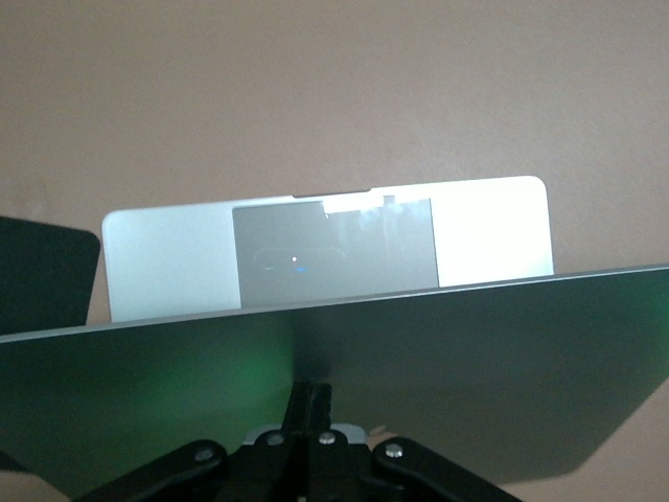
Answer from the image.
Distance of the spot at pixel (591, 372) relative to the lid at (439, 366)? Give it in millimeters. 81 mm
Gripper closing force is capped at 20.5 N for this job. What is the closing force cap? The gripper's closing force is capped at 20.5 N.
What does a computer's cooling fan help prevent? Overheating of its components
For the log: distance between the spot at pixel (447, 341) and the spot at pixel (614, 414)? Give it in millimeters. 143 mm
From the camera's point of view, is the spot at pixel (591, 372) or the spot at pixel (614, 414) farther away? the spot at pixel (614, 414)
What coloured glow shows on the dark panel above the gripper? A soft green glow
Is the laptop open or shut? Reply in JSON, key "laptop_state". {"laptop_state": "open"}
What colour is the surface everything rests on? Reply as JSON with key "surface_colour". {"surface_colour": "tan"}
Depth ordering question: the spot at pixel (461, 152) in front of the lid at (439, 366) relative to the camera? no
